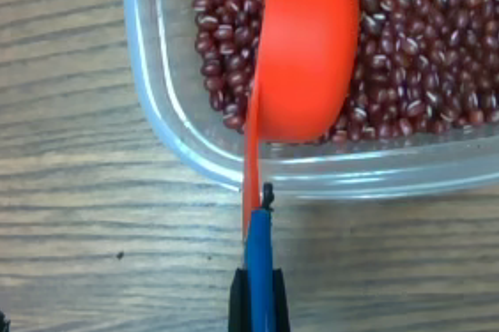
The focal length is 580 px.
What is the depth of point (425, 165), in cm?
17.0
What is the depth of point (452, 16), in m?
0.21
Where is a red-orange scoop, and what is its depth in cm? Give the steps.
Position in the image: (312, 6)
Edges: (253, 87), (342, 100)
Apparent span = √((342 − 253)² + (100 − 87)²) = 90 px
Physical span ≈ 2.7 cm
Distance = focal length × physical span / apparent span = 580 × 2.7 / 90 = 17.4 cm
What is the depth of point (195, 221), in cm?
24.2
